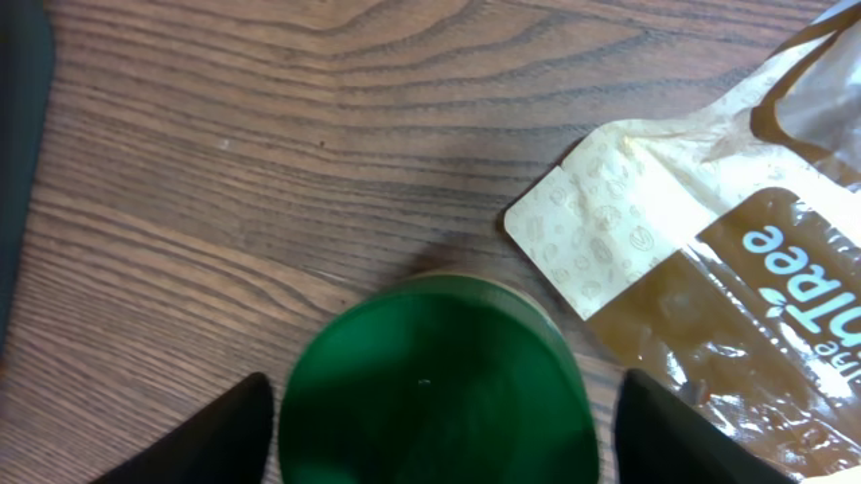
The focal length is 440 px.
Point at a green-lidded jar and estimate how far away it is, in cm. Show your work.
Position in the image: (435, 397)
Endpoints: (291, 378), (580, 378)
Size in the image = 580 - 291 = 289 px
Real size ≈ 5.5 cm
Distance = focal length · real size / size in the image = 440 · 5.5 / 289 = 8.4 cm
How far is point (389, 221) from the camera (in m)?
0.174
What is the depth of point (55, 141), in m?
0.205
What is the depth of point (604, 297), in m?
0.139
